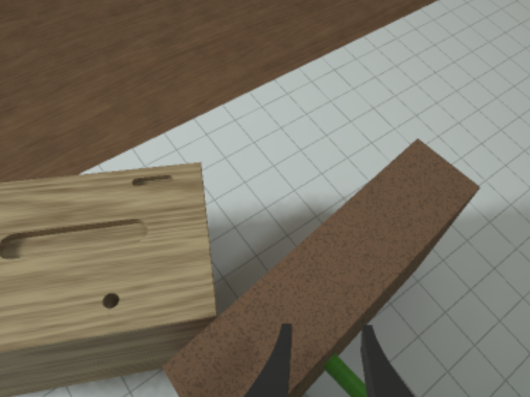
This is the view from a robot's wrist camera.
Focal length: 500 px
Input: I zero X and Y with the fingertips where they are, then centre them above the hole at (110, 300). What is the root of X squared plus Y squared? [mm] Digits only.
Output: 90
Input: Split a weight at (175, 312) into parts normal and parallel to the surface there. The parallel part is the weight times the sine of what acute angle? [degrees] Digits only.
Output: 0
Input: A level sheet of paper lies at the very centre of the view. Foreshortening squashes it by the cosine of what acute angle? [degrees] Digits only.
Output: 30
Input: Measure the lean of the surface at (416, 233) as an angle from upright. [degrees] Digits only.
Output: 90
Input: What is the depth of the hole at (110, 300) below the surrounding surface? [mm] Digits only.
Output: 9
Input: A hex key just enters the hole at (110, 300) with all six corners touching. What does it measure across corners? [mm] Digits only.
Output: 7
